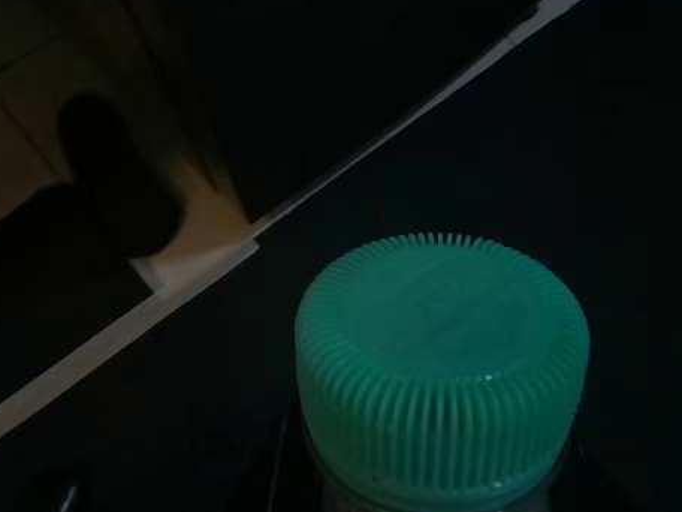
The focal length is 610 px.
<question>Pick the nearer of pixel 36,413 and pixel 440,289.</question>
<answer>pixel 440,289</answer>
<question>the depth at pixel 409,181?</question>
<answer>58.0 cm</answer>
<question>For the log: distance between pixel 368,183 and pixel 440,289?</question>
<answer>51.5 cm</answer>
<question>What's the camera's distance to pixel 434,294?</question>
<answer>7.2 cm</answer>
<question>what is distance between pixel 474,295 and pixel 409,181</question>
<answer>51.7 cm</answer>
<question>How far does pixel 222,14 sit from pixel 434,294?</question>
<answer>27.3 cm</answer>
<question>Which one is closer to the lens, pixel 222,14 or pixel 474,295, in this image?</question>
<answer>pixel 474,295</answer>
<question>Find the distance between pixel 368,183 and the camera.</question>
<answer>58.1 cm</answer>
